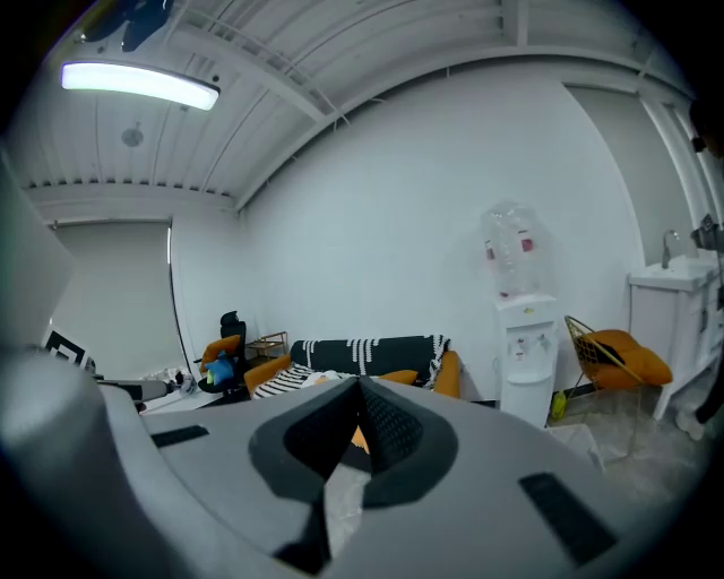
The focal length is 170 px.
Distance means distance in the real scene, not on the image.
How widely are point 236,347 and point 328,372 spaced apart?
1.100 m

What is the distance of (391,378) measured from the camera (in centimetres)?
91.7

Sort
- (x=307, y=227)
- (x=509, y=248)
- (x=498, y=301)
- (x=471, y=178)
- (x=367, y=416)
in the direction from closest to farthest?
(x=367, y=416) < (x=509, y=248) < (x=498, y=301) < (x=471, y=178) < (x=307, y=227)

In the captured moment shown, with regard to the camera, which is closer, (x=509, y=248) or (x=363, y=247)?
(x=509, y=248)

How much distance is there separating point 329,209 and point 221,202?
188.0 cm

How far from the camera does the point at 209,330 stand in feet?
5.387

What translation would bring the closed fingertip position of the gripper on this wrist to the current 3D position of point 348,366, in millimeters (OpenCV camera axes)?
(-114, 554, 1234)

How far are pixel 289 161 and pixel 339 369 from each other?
2308mm

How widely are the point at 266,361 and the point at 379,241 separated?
1.865m

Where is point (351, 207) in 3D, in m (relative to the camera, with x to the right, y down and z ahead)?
(-0.100, -0.694, 1.288)

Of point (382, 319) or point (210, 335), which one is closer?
point (382, 319)

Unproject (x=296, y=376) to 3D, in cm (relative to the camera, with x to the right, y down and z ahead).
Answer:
(-62.0, 77.0, 144.1)

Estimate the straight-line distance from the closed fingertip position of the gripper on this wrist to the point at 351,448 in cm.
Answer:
83.1

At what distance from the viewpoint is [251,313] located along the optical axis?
2.149m

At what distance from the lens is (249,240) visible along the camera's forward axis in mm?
2152

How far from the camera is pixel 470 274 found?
36.98 inches

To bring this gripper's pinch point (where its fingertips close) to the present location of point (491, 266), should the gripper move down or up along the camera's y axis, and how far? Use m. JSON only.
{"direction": "up", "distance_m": 0.196}

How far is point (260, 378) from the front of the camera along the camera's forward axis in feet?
4.417

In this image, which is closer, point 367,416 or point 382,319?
point 367,416

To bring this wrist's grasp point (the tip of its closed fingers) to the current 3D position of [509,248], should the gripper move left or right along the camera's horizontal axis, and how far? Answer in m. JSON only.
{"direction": "right", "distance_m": 0.694}

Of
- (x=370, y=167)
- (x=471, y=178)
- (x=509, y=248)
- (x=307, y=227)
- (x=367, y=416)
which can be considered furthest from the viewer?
(x=307, y=227)

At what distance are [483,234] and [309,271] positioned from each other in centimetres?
142.2

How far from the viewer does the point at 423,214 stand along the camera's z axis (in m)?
1.029

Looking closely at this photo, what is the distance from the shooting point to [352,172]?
1.241 meters

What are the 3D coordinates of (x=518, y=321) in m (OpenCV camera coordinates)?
(0.708, 0.129, 0.616)

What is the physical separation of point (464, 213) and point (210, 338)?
2.790 m

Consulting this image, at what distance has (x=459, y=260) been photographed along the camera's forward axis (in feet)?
3.154
